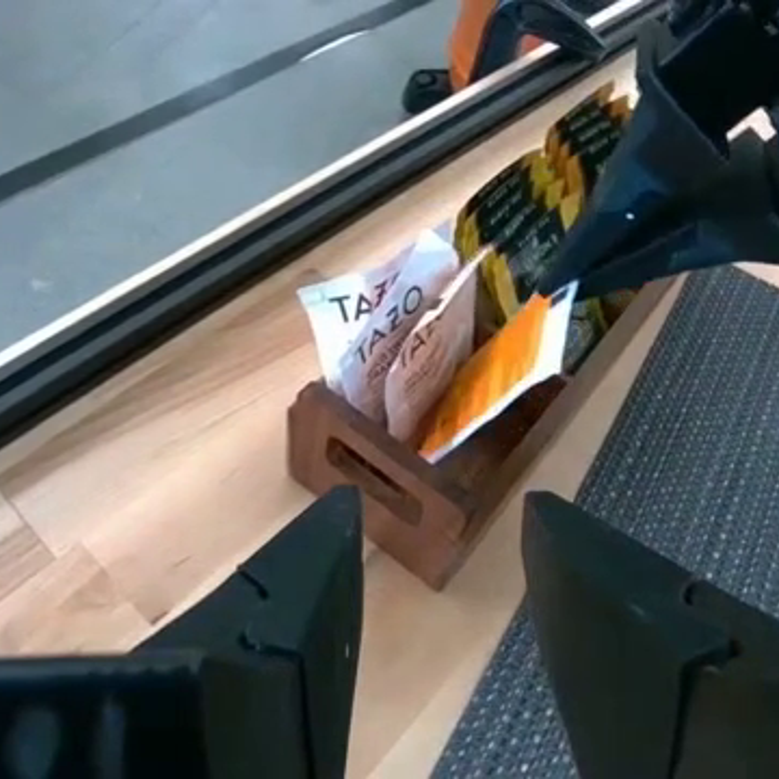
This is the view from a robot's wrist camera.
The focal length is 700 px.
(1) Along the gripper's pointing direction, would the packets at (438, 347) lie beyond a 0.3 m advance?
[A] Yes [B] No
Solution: B
